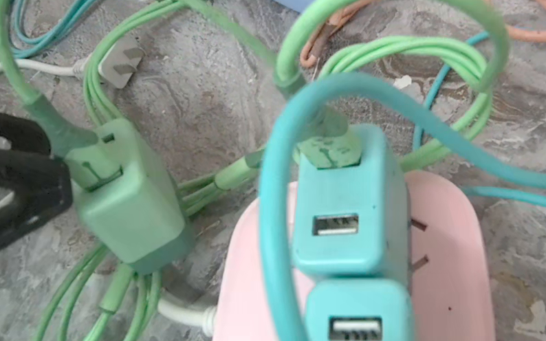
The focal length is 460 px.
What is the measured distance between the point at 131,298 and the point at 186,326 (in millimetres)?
34

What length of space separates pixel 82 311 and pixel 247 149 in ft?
0.350

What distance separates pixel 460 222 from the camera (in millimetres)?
145

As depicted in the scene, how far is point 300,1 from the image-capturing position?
25.9 centimetres

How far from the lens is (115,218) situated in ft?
0.582

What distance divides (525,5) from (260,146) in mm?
151

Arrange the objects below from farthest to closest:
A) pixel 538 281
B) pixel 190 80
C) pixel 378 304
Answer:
pixel 190 80 → pixel 538 281 → pixel 378 304

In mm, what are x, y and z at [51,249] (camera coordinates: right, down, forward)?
(-115, 39, 275)

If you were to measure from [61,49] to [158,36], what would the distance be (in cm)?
8.5

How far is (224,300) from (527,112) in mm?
145

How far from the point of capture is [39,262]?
27.4 centimetres

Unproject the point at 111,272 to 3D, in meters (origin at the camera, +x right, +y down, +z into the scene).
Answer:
(-0.077, 0.047, 0.250)

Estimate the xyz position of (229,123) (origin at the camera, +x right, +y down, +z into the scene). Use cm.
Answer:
(-2.2, -2.5, 26.1)

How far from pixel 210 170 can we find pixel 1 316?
0.127 meters

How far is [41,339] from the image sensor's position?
0.235 metres

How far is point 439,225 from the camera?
0.147m

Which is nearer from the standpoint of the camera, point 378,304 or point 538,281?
point 378,304

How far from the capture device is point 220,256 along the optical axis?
22.6 cm

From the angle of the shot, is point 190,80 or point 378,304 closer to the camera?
point 378,304

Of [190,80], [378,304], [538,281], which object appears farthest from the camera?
[190,80]

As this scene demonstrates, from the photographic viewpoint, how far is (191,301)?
0.728 feet

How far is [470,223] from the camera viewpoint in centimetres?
14.4
